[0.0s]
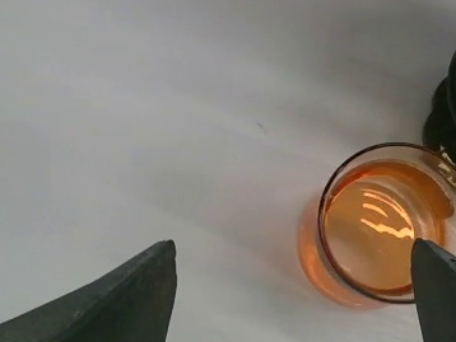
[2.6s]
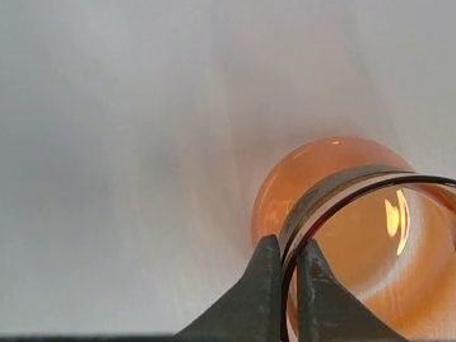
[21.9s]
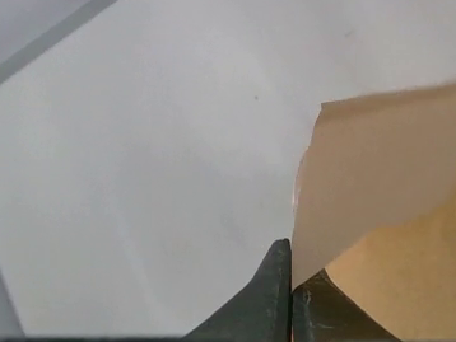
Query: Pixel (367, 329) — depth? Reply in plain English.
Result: Measured from the camera, pixel (367, 329) is 80 millimetres away.
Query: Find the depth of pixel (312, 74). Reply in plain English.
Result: The estimated depth of pixel (312, 74) from the camera is 470 millimetres.
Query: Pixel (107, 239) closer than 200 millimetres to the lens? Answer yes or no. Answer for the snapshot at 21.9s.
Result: no
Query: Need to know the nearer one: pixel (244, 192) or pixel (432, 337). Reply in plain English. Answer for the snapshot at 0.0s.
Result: Between pixel (244, 192) and pixel (432, 337), the one closer to the camera is pixel (432, 337).
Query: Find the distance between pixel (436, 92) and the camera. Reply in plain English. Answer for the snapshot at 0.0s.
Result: The photo places pixel (436, 92) at a depth of 343 millimetres.
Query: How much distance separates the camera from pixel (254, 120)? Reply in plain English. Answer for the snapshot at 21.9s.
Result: The depth of pixel (254, 120) is 487 millimetres.
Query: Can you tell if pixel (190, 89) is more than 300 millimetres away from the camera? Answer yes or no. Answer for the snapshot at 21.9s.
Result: yes
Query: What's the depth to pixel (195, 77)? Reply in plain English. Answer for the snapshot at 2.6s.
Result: The depth of pixel (195, 77) is 249 millimetres.
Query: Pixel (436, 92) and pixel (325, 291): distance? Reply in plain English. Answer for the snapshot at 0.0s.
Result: Pixel (436, 92) and pixel (325, 291) sit about 163 millimetres from each other.
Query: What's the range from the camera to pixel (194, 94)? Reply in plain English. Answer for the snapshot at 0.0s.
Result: The photo places pixel (194, 94) at a depth of 369 millimetres.
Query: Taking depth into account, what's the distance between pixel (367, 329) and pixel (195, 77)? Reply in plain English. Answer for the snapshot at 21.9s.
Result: From pixel (367, 329) to pixel (195, 77) it is 457 millimetres.
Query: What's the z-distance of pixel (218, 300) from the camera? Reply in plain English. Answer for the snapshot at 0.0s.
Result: Pixel (218, 300) lies at roughly 336 millimetres from the camera.
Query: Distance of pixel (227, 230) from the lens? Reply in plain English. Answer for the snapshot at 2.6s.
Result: Pixel (227, 230) has a depth from the camera of 250 millimetres.
